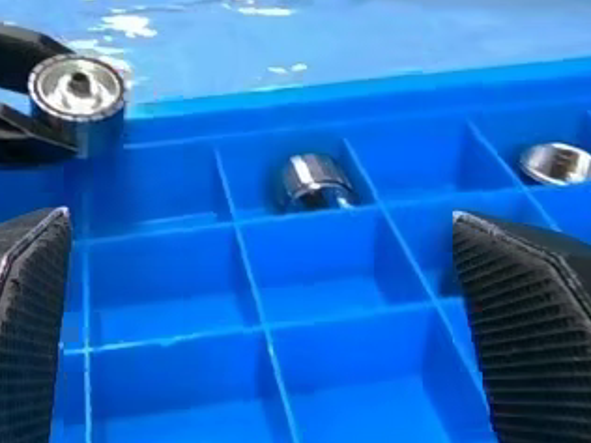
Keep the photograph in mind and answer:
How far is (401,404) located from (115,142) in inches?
4.90

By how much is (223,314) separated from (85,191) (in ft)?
0.248

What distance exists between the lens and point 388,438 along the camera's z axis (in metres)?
0.229

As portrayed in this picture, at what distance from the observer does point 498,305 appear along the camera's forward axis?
0.098 metres

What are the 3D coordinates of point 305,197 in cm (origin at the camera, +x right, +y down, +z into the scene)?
(0.3, -0.9, 28.0)

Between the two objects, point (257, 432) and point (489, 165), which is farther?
point (489, 165)

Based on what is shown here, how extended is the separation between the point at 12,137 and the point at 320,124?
0.121 metres

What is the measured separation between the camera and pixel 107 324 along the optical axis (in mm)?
255

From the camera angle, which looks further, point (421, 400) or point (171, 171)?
point (171, 171)

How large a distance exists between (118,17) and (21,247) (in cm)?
43.5

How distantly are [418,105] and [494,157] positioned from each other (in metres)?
0.035

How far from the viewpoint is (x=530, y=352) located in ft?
0.292

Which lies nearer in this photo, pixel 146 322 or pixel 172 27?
pixel 146 322

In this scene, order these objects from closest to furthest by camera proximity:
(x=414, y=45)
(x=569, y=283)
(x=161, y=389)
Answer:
1. (x=569, y=283)
2. (x=161, y=389)
3. (x=414, y=45)

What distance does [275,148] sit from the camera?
0.296 m

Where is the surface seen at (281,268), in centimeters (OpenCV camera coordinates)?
(-0.6, 1.6, 26.9)

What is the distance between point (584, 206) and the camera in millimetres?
286

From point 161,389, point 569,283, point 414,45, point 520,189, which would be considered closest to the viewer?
point 569,283

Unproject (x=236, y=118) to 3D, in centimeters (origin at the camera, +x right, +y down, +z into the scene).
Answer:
(-2.3, -4.0, 28.8)

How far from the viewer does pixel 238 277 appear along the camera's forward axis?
0.261 metres

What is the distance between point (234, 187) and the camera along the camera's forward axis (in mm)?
298

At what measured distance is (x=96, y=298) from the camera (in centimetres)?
25.7

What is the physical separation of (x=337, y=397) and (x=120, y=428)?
0.220ft
